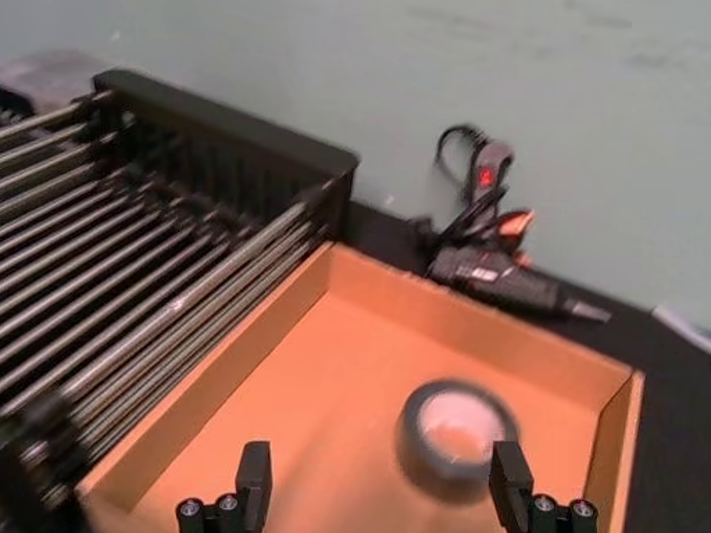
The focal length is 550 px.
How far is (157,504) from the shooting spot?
249 millimetres

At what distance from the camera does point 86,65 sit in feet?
1.70

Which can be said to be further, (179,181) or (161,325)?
(179,181)

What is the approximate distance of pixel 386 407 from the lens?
306mm

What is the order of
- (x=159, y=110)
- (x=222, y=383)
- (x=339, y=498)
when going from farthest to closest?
(x=159, y=110)
(x=222, y=383)
(x=339, y=498)

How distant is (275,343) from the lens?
0.33m

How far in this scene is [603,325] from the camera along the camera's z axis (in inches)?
15.01

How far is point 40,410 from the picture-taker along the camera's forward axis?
193 mm

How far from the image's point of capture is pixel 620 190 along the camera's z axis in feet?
1.19

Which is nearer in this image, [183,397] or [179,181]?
[183,397]

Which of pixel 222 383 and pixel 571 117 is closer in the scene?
pixel 222 383

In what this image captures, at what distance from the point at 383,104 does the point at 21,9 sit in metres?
0.41

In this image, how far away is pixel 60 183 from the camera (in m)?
0.40

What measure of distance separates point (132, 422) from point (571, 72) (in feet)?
1.04

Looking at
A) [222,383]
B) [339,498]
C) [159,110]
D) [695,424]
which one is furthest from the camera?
[159,110]

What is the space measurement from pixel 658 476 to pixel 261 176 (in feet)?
0.96

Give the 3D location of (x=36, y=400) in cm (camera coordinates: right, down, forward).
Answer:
(-11.5, 4.8, 19.5)

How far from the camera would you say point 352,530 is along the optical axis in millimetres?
248

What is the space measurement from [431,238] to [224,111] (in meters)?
0.17

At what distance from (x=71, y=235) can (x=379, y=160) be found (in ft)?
0.77

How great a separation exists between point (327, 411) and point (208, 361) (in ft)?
0.24

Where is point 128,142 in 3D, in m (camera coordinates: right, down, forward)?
(-0.175, -0.096, 0.429)

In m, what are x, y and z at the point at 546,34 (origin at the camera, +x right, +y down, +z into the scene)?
(0.116, -0.142, 0.337)
